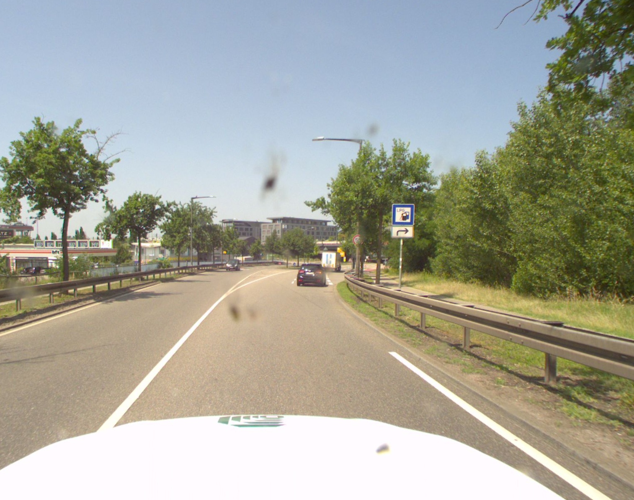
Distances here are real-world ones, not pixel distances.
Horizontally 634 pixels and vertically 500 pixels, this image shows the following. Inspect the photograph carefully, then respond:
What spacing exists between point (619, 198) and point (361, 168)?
24.6 ft

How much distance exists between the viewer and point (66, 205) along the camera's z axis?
561 inches

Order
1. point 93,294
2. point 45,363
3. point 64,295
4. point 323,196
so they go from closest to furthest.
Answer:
point 45,363, point 64,295, point 93,294, point 323,196

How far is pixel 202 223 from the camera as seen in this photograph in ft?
167

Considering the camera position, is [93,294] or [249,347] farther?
[93,294]

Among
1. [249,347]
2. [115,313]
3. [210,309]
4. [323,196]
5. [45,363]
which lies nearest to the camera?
[45,363]

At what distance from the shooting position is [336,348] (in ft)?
24.2

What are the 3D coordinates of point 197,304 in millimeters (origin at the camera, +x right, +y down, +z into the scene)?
(-4312, 1931, 13998)

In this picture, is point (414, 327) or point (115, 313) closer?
point (414, 327)

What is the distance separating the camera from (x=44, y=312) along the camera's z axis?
10101 millimetres

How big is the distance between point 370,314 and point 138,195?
832 inches

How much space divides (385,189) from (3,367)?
13.0m

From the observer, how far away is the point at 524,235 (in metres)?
15.3

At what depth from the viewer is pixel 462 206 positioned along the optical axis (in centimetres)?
1962

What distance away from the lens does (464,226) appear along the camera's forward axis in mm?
21128

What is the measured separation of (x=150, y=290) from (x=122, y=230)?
7.05m

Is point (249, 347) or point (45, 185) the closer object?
point (249, 347)

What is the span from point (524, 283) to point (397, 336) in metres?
11.2

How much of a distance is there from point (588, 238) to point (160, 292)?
16.5 m

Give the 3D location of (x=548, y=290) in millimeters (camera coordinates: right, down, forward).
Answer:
(6897, 1263, 13892)

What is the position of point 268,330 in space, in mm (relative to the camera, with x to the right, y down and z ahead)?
(-1138, 1785, 9010)

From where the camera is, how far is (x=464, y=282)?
22793 mm

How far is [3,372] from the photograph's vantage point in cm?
493
